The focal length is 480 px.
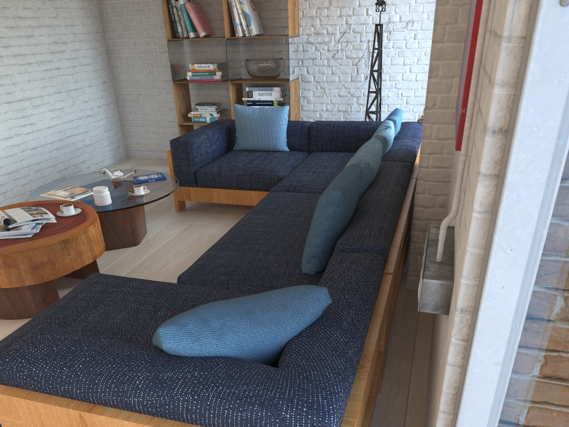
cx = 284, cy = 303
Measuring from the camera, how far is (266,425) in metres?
1.18

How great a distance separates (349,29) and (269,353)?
4500 mm

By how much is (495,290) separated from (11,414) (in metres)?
1.37

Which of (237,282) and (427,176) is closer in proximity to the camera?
(237,282)

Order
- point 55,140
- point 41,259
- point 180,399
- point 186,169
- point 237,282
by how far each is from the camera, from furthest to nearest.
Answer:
point 55,140
point 186,169
point 41,259
point 237,282
point 180,399

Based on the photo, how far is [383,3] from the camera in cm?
432

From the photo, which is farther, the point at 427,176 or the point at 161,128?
the point at 161,128

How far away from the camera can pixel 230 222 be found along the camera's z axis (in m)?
4.10

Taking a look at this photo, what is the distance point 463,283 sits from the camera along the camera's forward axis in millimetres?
1023

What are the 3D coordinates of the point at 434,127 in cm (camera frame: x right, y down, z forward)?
(77, -91, 250)

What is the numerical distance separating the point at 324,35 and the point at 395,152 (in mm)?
2372

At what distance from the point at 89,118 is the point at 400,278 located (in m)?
4.40

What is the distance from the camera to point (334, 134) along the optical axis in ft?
14.4

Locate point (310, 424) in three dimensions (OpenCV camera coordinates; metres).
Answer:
(0.06, 0.29, 1.15)

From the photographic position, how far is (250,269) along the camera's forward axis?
2327mm

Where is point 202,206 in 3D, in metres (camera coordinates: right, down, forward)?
(-0.76, -0.90, 4.47)

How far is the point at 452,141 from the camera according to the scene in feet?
8.24

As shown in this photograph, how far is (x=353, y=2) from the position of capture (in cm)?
471

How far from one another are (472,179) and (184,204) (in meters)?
3.67

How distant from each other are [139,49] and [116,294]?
14.9 feet

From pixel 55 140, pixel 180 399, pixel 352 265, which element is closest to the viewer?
pixel 180 399

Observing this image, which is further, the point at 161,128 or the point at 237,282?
the point at 161,128

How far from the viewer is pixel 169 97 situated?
572 centimetres
